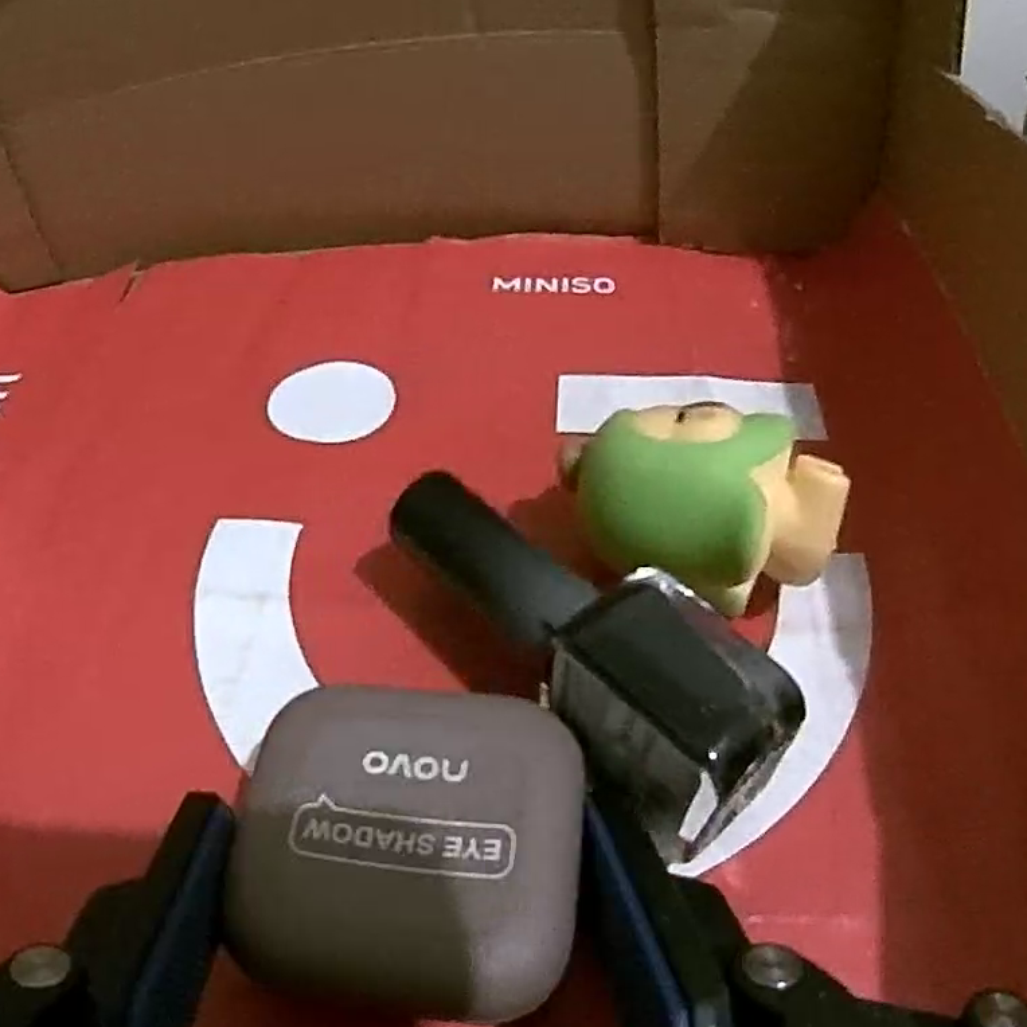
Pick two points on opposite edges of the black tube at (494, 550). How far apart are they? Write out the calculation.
True size ~ 1.4 cm
Edges: (461, 593), (513, 527)
Size in the image = sqrt((513 - 461)**2 + (593 - 527)**2) = 84 px
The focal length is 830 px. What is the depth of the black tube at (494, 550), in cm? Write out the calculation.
Distance from the camera = focal length * true size / size in the image = 830 * 1.4 / 84 = 13.8 cm
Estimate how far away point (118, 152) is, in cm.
22.8
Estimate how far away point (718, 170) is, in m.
0.199
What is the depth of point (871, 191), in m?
0.191
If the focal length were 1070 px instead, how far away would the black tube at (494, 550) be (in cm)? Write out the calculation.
Distance from the camera = focal length * true size / size in the image = 1070 * 1.4 / 84 = 17.8 cm
